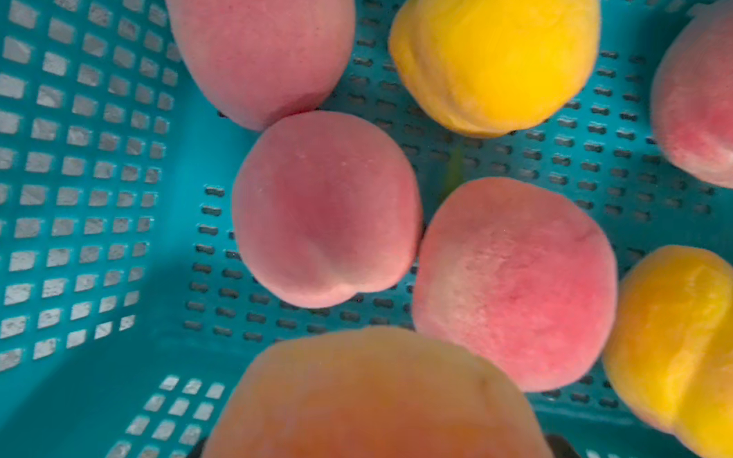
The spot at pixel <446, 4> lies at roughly 0.15m from the camera.
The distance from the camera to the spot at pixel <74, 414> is 0.19m.
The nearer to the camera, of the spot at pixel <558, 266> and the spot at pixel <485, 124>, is the spot at pixel <558, 266>.
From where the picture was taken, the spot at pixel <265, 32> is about 0.16m away.
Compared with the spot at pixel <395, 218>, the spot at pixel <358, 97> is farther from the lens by 0.07m.
